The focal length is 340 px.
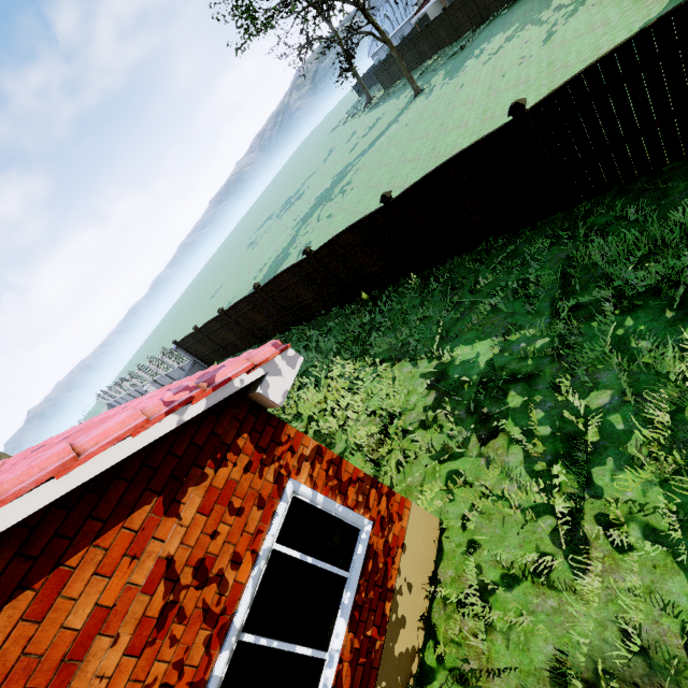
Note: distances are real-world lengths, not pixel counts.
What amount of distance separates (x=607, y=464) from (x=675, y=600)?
4.53ft

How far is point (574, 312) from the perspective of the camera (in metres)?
5.89

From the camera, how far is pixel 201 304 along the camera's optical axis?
45.3 metres

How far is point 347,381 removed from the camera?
9.43 m

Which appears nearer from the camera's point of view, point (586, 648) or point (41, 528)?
point (41, 528)

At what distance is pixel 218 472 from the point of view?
3260 mm

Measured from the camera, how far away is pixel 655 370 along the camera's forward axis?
454cm

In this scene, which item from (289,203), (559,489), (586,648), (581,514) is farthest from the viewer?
(289,203)

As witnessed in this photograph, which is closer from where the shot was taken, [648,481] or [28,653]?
[28,653]

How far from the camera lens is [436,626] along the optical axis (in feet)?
14.9

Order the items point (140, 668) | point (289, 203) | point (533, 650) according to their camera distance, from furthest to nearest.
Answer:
point (289, 203)
point (533, 650)
point (140, 668)

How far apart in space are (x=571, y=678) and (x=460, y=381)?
4.23 meters

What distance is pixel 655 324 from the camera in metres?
4.88

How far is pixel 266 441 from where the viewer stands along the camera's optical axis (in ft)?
12.0

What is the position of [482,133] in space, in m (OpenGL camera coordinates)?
(5.36, 8.16, -13.35)

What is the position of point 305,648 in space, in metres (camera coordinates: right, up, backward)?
(-0.38, -3.07, -3.47)

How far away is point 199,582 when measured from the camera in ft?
9.70

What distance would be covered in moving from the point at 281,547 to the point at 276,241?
3286cm

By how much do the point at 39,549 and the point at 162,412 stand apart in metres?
1.14

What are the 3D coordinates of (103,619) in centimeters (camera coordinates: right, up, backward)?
(-174, -200, -249)

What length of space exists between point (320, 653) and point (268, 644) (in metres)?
0.69

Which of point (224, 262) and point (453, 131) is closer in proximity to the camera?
point (453, 131)

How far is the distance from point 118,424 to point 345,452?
577 cm
